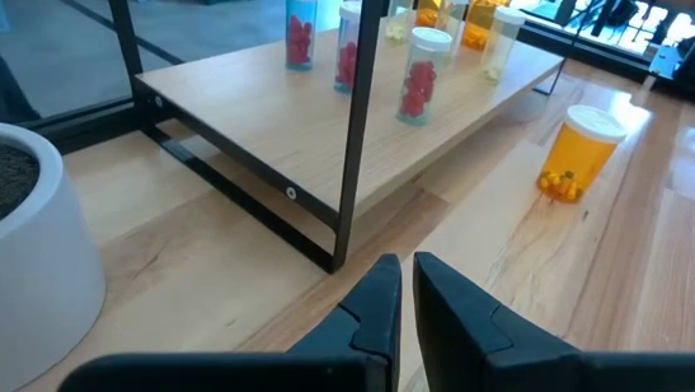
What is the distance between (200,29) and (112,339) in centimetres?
249.5

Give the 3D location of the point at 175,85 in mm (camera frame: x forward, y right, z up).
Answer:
(284, -116, 74)

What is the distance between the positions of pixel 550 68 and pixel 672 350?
30.8cm

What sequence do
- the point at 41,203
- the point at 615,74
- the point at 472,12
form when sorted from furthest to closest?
the point at 615,74, the point at 472,12, the point at 41,203

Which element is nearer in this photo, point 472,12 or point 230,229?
point 230,229

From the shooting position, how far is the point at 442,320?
0.247ft

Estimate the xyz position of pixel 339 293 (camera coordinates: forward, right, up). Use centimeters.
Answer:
(22.3, -0.4, -5.3)

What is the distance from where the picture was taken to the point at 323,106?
0.29 meters

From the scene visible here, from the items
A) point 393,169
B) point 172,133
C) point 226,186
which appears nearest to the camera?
point 393,169

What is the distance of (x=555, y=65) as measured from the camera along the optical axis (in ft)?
1.44

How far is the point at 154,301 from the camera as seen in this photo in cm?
20.4

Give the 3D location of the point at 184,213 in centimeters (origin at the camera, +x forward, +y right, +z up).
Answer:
(25.5, -9.9, -1.0)

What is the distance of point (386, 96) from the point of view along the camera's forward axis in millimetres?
319

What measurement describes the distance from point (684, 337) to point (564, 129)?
0.15 meters

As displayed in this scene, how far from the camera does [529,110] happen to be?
0.45m

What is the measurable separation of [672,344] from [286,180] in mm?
238

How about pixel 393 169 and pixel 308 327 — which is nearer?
pixel 308 327

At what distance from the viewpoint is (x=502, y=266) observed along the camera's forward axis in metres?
0.26

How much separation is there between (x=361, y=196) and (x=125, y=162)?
6.81 inches

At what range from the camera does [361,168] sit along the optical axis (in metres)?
0.24

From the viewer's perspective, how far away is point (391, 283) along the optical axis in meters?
0.09

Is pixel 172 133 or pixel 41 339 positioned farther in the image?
pixel 172 133

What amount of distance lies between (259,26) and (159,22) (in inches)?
21.92
